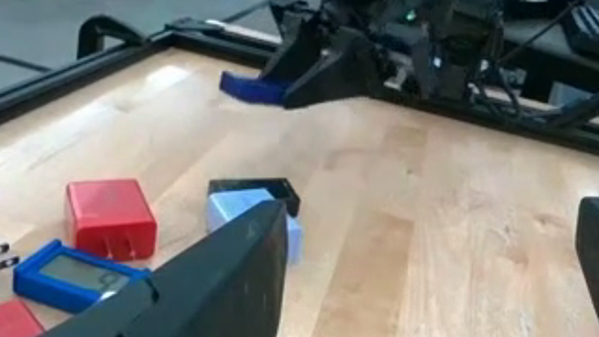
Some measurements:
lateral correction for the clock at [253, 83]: left
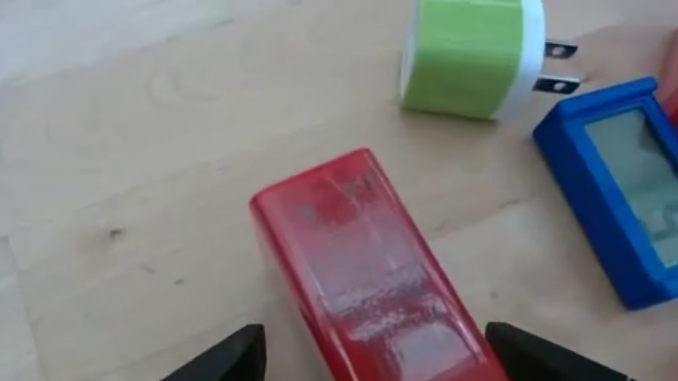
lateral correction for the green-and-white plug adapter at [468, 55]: right
